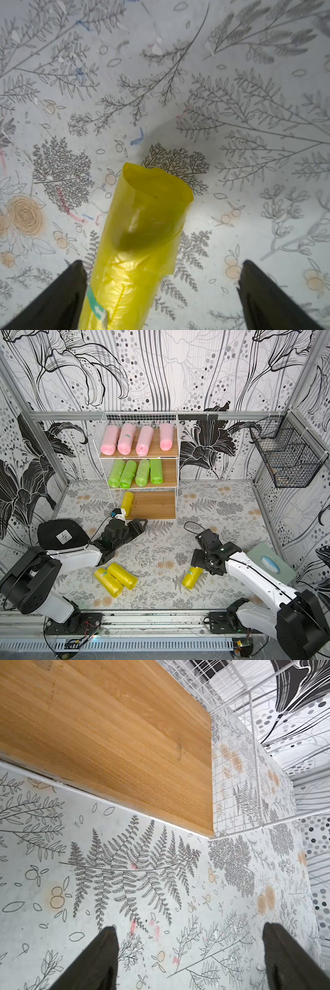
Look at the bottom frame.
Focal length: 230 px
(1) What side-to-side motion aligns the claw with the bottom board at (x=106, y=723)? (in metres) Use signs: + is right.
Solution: -0.074
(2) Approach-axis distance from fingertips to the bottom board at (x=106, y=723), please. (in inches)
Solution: 6.0
